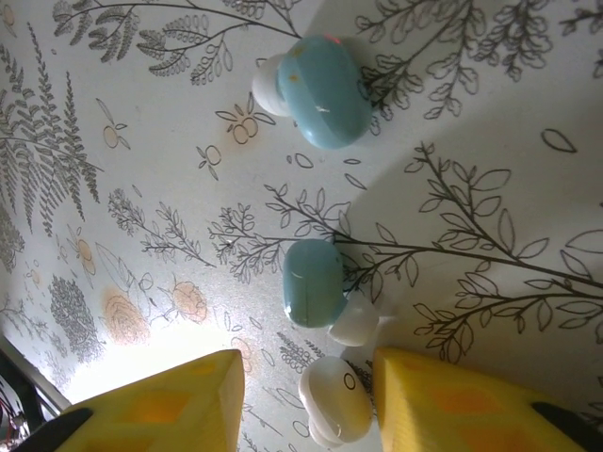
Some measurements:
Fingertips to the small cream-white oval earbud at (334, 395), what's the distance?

My estimate: 0.009 m.

